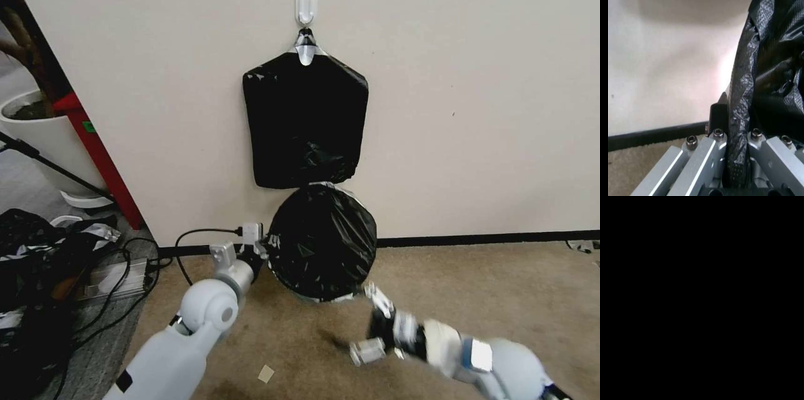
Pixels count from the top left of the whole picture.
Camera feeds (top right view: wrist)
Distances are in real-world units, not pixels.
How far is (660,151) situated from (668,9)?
13.99 inches

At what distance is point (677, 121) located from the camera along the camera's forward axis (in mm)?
484

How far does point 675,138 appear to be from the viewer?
0.516 meters

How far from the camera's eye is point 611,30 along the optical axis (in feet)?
0.867

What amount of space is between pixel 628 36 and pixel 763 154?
0.303 meters

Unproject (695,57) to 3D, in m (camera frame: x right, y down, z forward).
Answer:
(-0.027, -0.082, 0.362)

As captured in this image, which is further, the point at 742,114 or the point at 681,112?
the point at 681,112

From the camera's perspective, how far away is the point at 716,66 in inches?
15.74

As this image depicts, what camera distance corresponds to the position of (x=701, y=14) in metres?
0.305

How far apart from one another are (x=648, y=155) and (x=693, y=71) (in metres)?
0.271

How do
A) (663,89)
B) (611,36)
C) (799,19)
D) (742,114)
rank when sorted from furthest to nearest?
(663,89), (611,36), (799,19), (742,114)

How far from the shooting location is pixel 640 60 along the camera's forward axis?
31.7 centimetres

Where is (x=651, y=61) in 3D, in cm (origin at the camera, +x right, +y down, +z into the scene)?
(-13.0, -6.6, 32.7)

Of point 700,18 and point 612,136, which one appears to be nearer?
point 700,18

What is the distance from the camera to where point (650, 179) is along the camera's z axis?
72 millimetres

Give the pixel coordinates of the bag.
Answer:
(782, 81)

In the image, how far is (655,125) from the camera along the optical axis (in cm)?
45.7

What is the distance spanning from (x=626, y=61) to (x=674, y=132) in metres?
0.257
